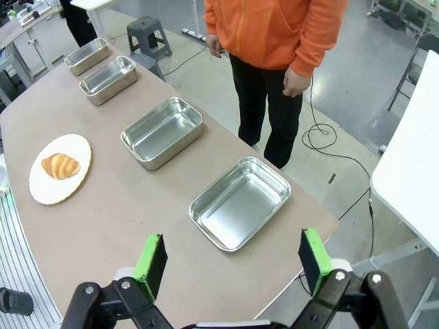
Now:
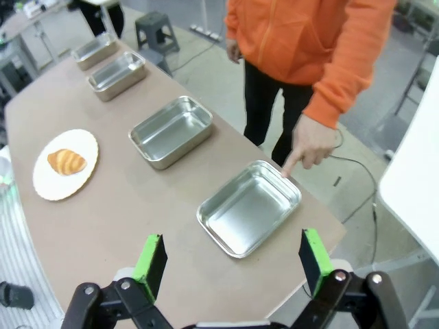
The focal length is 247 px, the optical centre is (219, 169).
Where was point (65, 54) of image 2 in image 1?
[58, 61]
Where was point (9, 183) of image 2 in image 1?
[5, 190]
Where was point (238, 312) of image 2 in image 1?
[233, 307]
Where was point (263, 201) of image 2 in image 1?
[255, 197]
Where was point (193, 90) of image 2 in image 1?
[186, 93]
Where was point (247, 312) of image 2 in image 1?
[242, 307]
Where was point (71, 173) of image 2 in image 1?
[65, 176]
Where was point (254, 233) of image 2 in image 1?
[245, 227]
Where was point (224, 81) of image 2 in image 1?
[216, 83]
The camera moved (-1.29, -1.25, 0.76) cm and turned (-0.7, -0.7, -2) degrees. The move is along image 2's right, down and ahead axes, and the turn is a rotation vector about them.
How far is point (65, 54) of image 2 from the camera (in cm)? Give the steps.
Same point in image 1: (58, 61)
Lens distortion: too large to triangulate
Estimated depth ≈ 235.5 cm
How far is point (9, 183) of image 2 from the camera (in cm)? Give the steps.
Same point in image 1: (5, 190)
Lens distortion: too large to triangulate
Estimated depth ≈ 72.8 cm
